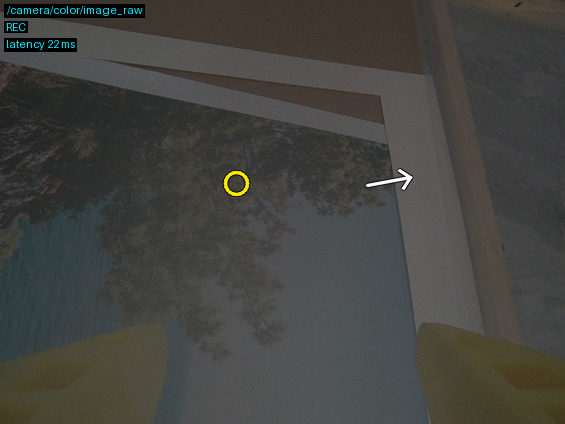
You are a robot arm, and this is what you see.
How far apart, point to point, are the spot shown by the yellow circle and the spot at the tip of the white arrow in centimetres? I get 12.3 centimetres.
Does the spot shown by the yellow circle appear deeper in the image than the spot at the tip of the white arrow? No
